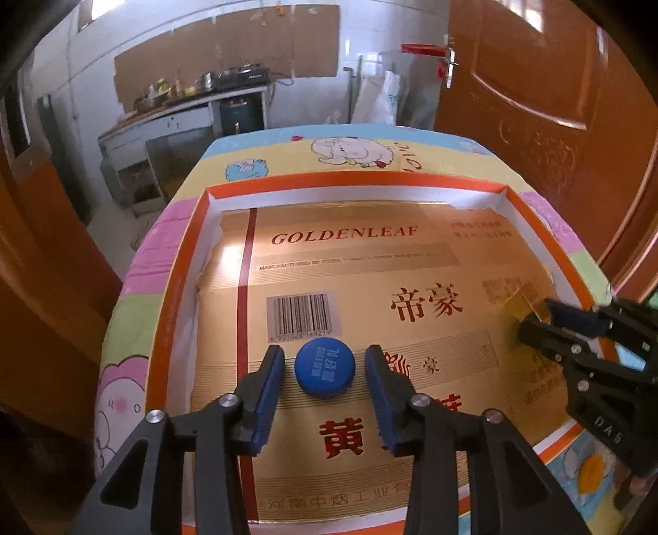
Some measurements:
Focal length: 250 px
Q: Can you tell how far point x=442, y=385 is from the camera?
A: 11.7 centimeters.
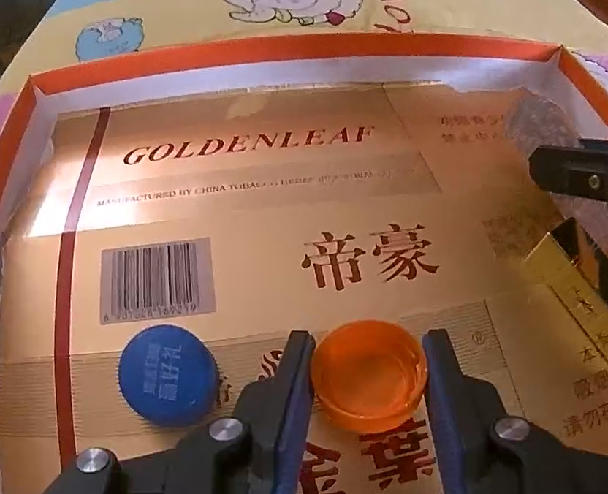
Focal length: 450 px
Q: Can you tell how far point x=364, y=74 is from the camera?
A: 22.0 centimeters.
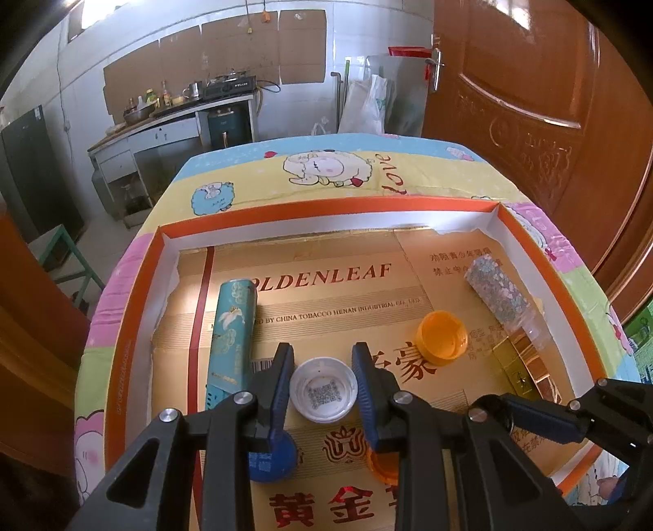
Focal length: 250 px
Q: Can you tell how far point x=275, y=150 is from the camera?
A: 33.0 centimeters.
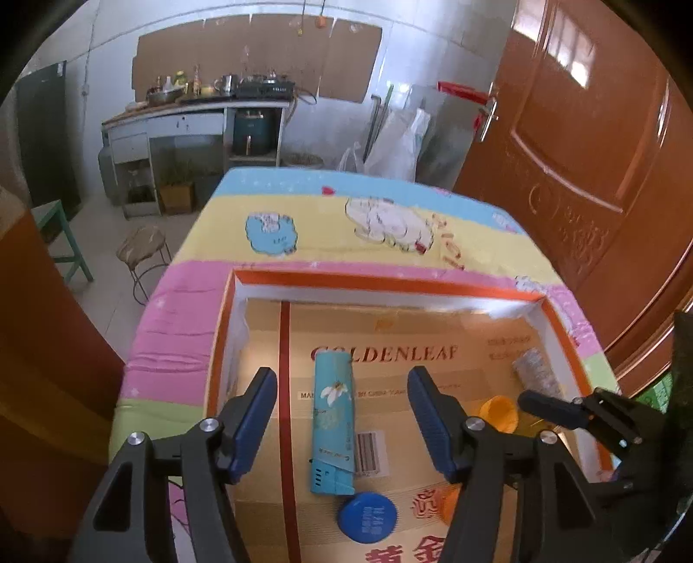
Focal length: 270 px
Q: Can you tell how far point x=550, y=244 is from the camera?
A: 55.2 centimeters.
